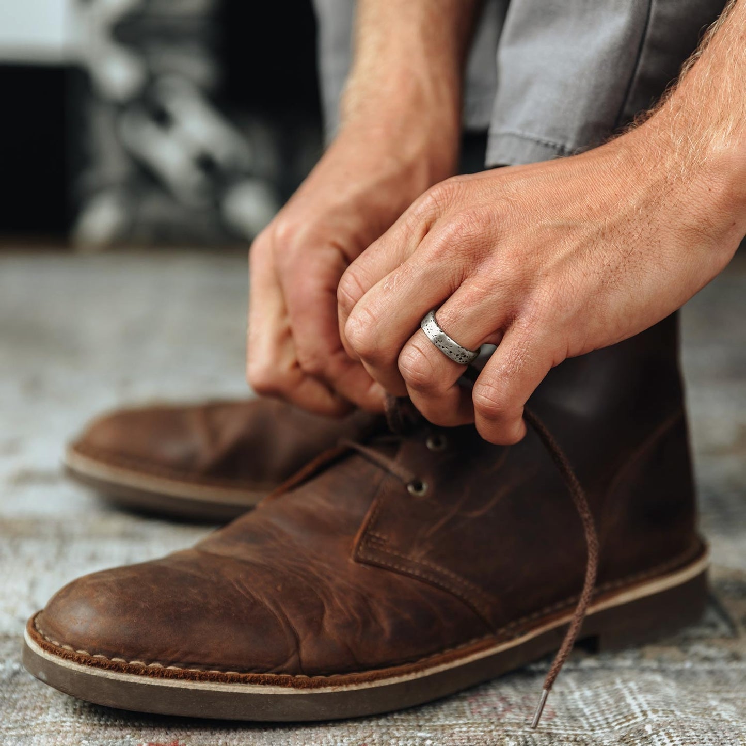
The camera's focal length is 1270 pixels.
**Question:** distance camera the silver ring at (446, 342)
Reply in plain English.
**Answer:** 18.5 in from the camera.

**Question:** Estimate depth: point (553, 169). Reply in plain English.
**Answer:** 18.9 in, roughly.

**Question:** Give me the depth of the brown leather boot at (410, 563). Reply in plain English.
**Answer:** 20.5 in from the camera.

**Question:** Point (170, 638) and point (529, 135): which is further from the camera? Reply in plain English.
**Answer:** Point (529, 135) is further away.

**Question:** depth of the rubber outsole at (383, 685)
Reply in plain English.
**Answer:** 19.7 in, roughly.

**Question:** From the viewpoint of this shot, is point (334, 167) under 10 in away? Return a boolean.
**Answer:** False

